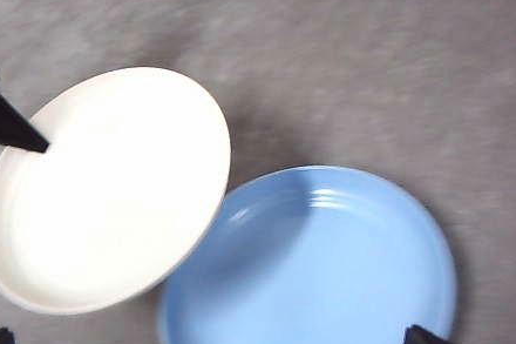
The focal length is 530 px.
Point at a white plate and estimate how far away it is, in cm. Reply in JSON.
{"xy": [86, 221], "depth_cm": 39.1}
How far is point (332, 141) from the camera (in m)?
0.443
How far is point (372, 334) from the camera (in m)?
0.344
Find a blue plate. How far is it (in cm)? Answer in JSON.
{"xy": [289, 309], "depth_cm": 37.5}
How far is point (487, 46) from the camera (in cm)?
43.2
